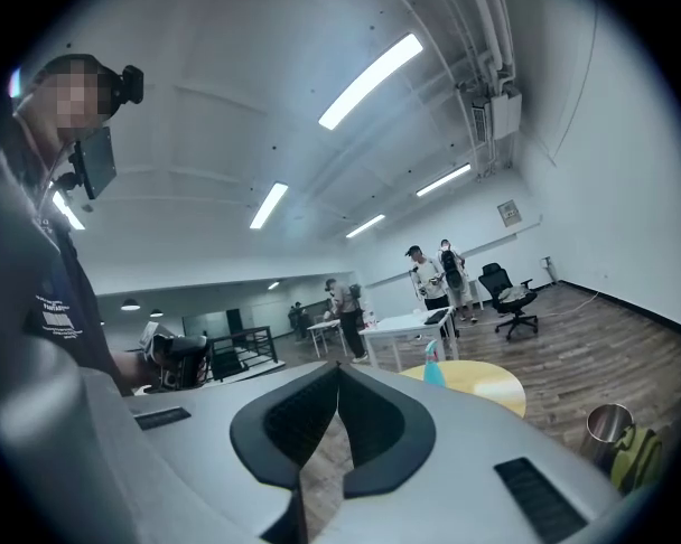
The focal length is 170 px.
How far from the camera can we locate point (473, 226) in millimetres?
4183

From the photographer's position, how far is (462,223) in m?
4.390

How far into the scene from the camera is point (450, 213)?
4.589 metres

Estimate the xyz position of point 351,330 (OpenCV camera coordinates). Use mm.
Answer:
(216, 1179, 3291)

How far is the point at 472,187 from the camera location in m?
4.027

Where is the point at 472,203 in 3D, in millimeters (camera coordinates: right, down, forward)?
(3857, -2025, 4105)

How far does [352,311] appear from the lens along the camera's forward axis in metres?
3.347

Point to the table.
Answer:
[491,387]

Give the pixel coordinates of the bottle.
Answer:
(431, 369)

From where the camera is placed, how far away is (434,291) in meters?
2.722

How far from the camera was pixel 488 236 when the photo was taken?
3901mm

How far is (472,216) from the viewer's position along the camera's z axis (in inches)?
163.67
